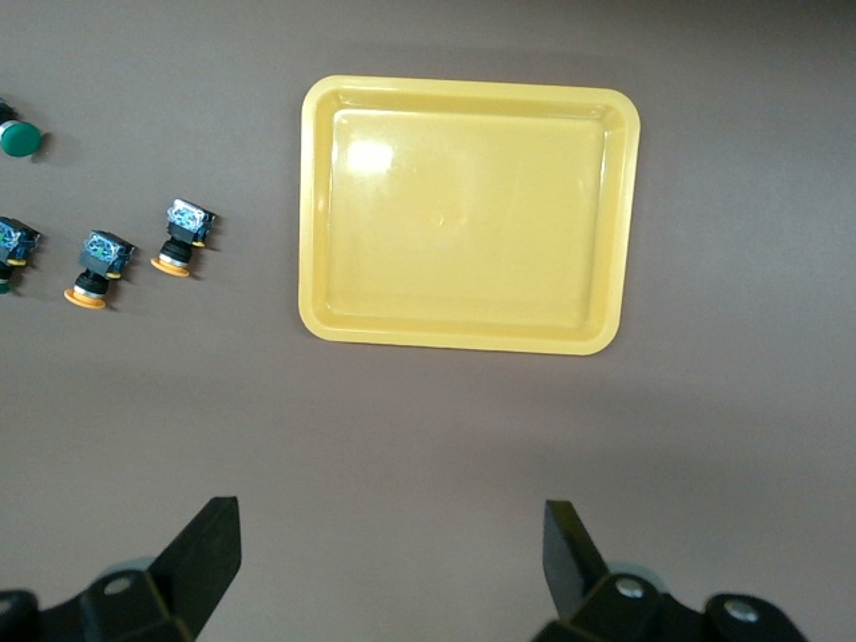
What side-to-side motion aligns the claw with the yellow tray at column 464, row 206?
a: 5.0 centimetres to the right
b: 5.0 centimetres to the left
a
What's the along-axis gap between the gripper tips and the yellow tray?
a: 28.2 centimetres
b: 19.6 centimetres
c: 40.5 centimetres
c
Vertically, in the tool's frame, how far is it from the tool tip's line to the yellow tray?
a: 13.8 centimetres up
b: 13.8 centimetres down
a
